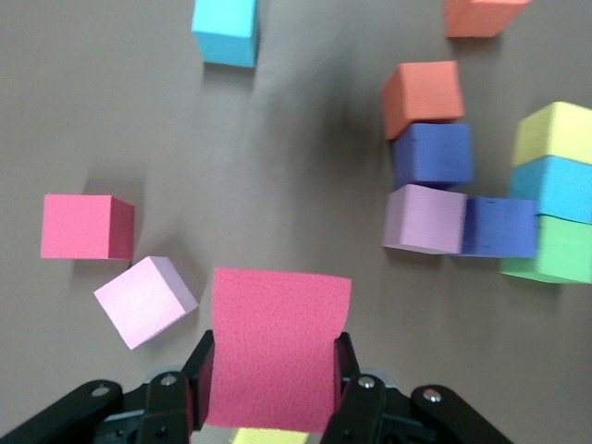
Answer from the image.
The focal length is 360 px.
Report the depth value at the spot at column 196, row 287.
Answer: 0.391 metres
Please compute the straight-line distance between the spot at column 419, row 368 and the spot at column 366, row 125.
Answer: 0.283 metres
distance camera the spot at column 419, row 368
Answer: 0.397 metres
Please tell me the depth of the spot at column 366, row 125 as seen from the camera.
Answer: 0.420 metres
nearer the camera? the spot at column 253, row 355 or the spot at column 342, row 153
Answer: the spot at column 253, row 355
